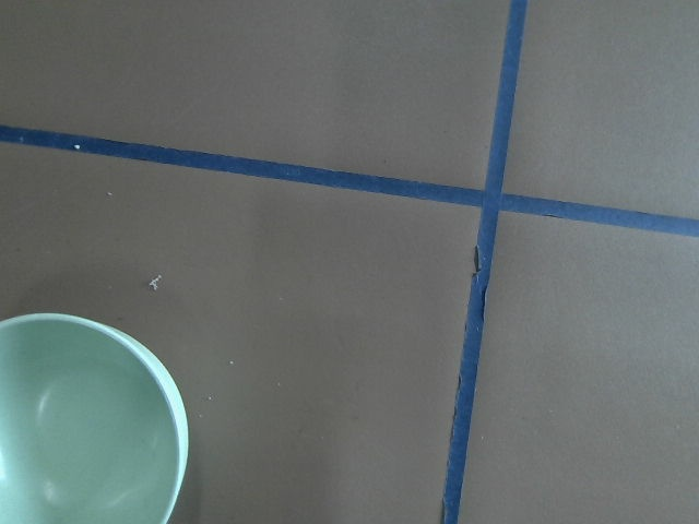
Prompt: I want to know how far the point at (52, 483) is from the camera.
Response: Estimated at 283 millimetres.

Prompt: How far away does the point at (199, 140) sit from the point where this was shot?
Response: Looks like 301 millimetres.

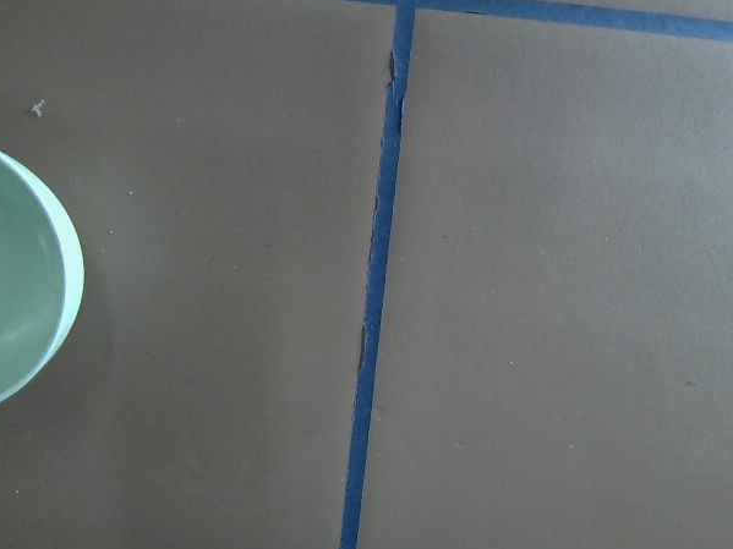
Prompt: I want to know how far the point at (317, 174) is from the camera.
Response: Estimated at 305 millimetres.

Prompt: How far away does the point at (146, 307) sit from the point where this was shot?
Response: Looks like 314 millimetres.

